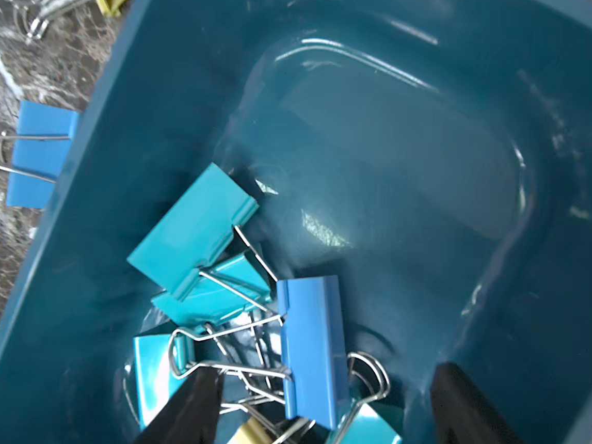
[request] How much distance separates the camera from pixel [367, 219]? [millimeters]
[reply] 156 millimeters
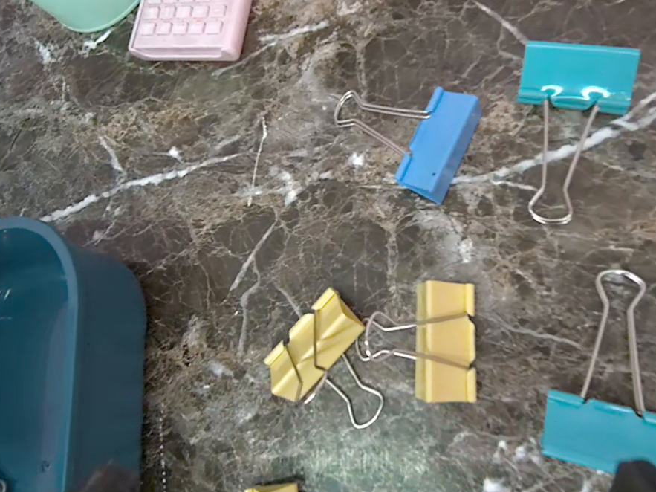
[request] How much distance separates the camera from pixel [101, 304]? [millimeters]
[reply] 264 millimeters
